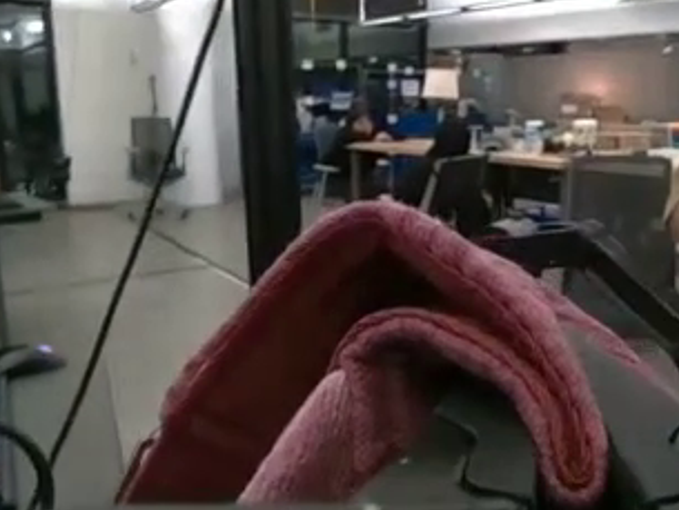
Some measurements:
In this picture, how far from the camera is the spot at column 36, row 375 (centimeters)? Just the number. 141.8
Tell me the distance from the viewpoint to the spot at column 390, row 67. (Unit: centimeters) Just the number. 557.2
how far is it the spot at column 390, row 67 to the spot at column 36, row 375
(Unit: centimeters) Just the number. 457.4
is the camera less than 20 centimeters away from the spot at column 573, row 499 Yep.
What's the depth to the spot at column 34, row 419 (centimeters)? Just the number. 121.7
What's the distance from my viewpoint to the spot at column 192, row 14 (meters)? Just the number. 5.828
